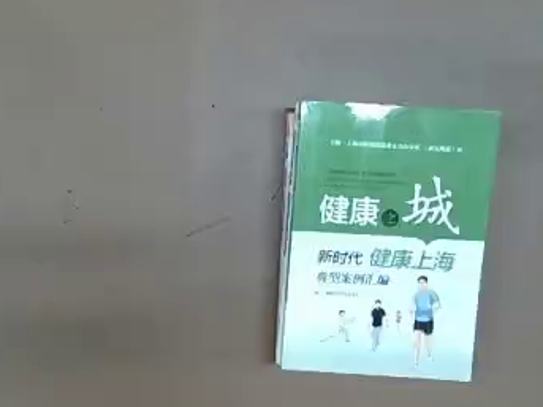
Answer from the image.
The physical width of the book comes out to 17.8 cm.
